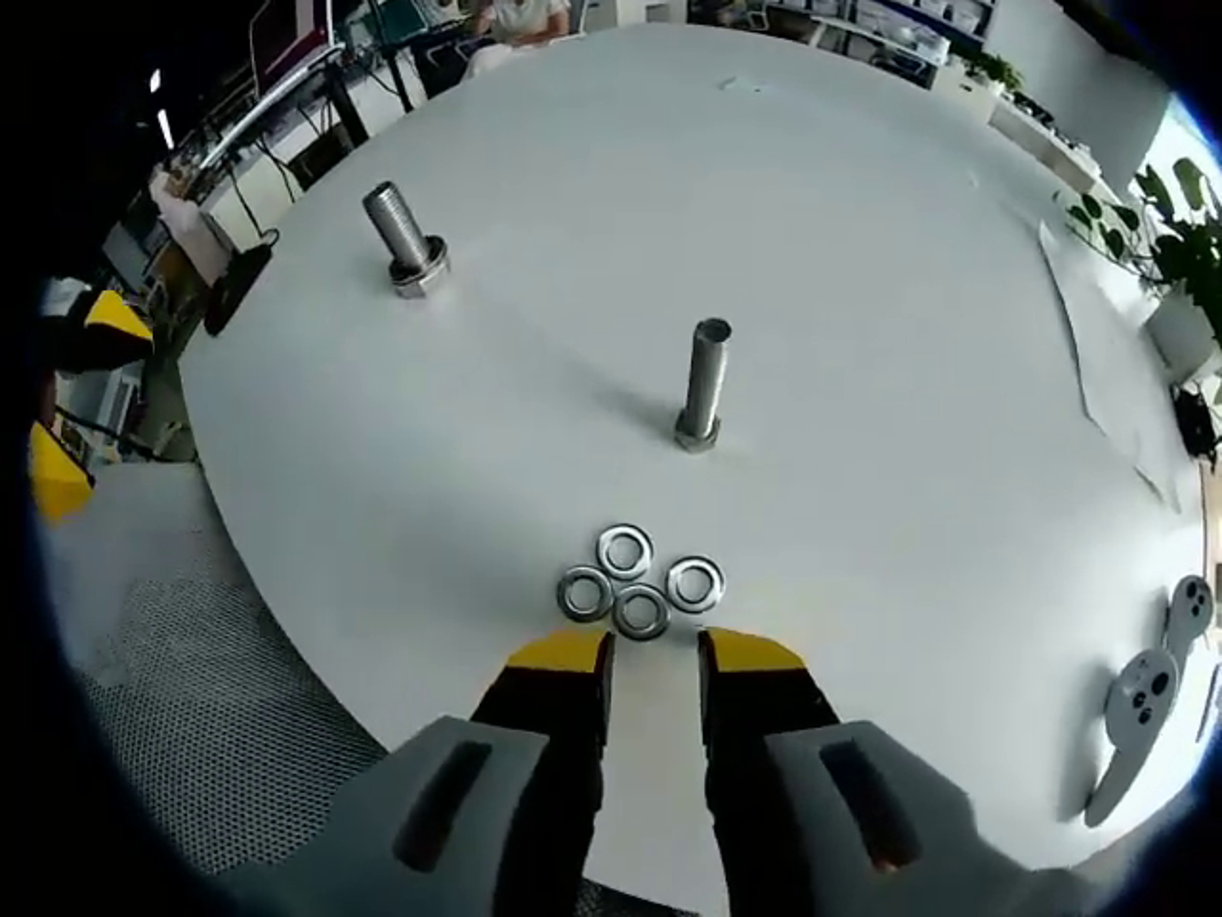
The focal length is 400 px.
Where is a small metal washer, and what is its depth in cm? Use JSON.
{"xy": [613, 533], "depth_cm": 13.5}
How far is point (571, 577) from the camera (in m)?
0.13
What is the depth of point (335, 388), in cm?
16.9
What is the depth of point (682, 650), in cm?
12.1
